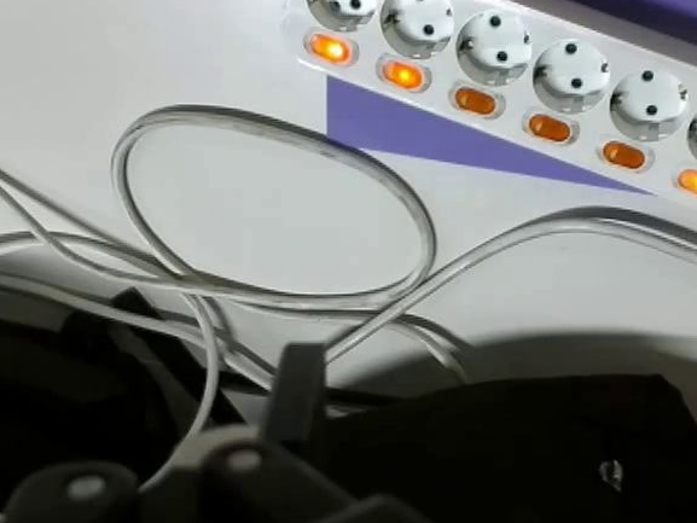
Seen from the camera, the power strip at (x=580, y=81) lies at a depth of 18.3 inches.
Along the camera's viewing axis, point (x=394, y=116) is 21.0 inches out.
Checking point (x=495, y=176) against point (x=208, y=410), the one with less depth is point (x=495, y=176).
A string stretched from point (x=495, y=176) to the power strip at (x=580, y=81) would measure 3.5 inches.
